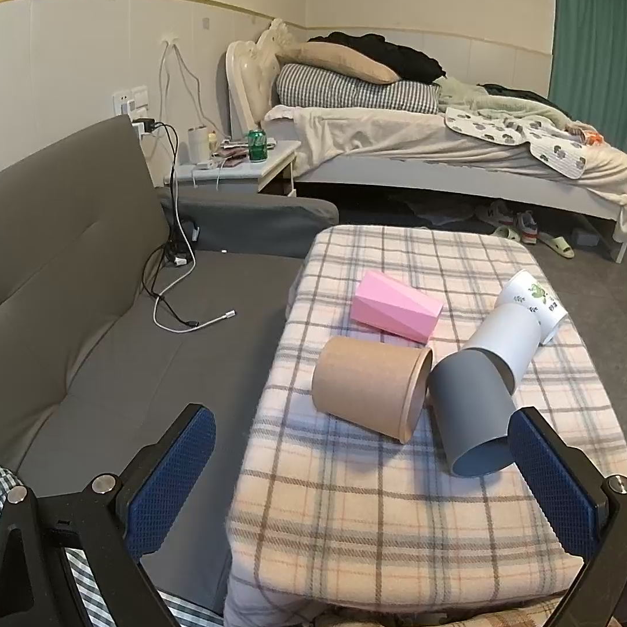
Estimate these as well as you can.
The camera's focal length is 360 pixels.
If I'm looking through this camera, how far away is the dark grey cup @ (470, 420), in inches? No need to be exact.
About 10 inches
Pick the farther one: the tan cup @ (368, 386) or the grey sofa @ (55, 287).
The grey sofa
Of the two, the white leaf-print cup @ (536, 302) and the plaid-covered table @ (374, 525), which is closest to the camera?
The plaid-covered table
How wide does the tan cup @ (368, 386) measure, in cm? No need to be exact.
About 7 centimeters
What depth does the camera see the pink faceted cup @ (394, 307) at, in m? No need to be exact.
About 0.40 meters
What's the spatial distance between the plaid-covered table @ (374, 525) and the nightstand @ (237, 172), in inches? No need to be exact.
About 44 inches
